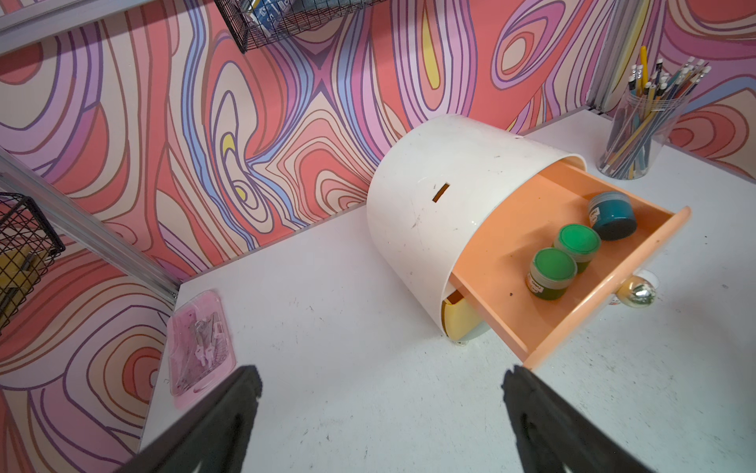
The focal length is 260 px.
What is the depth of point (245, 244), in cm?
66.1
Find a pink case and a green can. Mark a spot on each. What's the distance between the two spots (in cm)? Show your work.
Pink case: pixel (201, 350), depth ≈ 48.6 cm
Green can: pixel (552, 271), depth ≈ 22.8 cm
Gap in the image plane ≈ 50.8 cm
Depth gap = 48.6 - 22.8 = 25.8 cm
Straight-line distance = √(gap in the image plane² + depth gap²) = √(50.8² + 25.8²) = 57.0 cm
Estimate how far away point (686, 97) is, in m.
0.408
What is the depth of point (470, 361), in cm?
38.7
